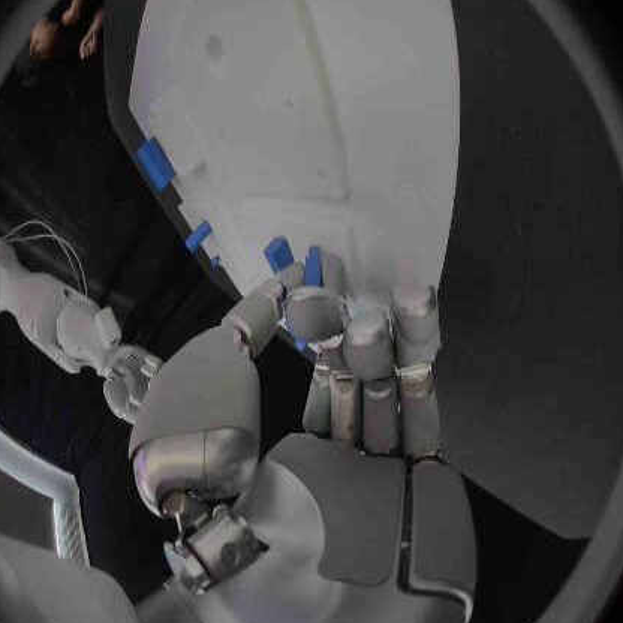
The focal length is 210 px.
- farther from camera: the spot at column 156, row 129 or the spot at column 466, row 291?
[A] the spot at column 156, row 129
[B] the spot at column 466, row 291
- [A]
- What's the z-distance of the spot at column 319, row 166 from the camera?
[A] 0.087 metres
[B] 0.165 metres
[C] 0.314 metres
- [A]
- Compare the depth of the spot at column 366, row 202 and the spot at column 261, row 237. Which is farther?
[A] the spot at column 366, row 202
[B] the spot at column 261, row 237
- [B]
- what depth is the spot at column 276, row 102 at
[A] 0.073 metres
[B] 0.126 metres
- [A]
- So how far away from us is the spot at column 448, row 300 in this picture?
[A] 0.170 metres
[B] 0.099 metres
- [B]
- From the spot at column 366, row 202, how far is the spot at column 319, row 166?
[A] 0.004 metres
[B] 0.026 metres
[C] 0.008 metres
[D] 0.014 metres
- [B]
